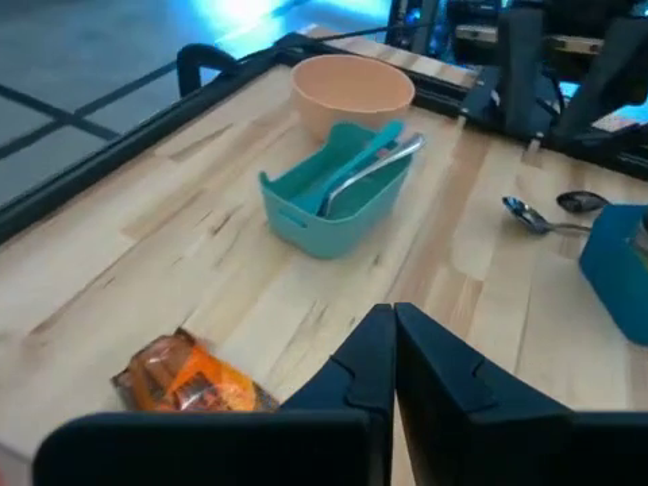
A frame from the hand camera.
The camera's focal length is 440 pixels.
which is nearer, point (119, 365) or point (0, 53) point (119, 365)
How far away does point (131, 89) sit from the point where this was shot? 2367 mm
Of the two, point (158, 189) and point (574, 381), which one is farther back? point (158, 189)
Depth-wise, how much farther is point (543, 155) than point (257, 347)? 233 mm
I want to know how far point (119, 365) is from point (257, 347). 100 mm
